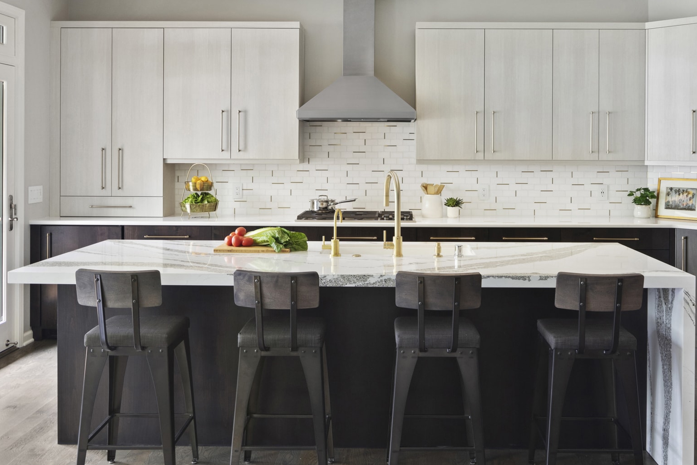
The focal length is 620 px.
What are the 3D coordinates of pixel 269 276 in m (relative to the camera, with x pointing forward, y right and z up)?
(2.39, -0.30, -0.16)

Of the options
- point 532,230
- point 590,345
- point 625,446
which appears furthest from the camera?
point 532,230

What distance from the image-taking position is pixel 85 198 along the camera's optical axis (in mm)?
5156

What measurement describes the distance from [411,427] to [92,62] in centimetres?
390

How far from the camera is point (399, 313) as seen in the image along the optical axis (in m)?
2.90

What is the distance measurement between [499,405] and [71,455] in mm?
1966

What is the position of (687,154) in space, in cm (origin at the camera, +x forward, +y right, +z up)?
(467, 265, 61)

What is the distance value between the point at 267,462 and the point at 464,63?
3401 millimetres

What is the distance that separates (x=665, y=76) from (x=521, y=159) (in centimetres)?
128

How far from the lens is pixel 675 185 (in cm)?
495

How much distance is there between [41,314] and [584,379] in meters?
3.94

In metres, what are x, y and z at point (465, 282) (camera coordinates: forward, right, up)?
(2.33, 0.44, -0.19)

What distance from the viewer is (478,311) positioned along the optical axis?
9.42ft

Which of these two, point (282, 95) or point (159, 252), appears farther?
point (282, 95)

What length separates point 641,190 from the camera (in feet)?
16.5

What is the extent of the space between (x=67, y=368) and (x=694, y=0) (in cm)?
504

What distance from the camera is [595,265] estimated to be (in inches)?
106

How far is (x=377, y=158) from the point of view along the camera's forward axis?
534 centimetres

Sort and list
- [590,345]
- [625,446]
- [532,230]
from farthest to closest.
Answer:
[532,230]
[625,446]
[590,345]

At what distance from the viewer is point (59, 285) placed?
2.89m

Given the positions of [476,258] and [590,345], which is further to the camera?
[476,258]

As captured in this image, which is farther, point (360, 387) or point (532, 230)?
point (532, 230)

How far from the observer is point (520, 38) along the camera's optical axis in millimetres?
4856
